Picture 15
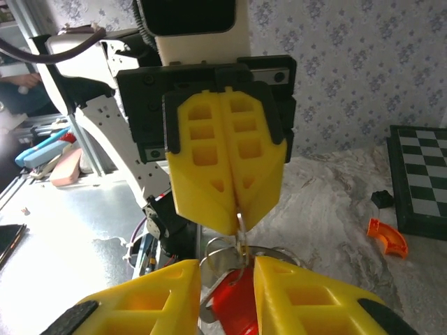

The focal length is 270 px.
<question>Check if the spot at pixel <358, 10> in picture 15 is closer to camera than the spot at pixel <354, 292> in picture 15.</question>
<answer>no</answer>
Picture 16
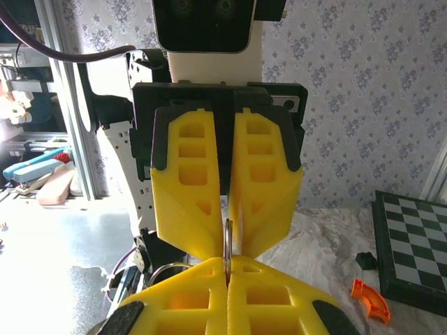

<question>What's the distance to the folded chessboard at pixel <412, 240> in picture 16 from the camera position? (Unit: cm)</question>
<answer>61.3 centimeters</answer>
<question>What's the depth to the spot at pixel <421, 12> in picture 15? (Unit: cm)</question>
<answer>61.6 centimeters</answer>
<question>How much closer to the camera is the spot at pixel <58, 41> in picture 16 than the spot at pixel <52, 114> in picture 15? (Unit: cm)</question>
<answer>58.9 centimeters</answer>
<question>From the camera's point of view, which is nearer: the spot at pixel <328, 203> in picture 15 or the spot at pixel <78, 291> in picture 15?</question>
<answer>the spot at pixel <78, 291> in picture 15</answer>
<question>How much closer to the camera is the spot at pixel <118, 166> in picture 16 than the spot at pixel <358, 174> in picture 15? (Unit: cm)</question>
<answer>20.8 centimeters</answer>
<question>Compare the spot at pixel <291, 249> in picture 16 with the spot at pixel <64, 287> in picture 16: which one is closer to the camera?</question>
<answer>the spot at pixel <64, 287> in picture 16</answer>
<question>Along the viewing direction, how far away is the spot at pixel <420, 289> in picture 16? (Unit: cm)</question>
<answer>49.4 centimeters</answer>
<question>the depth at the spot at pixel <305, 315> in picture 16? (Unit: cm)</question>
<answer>5.9 centimeters</answer>
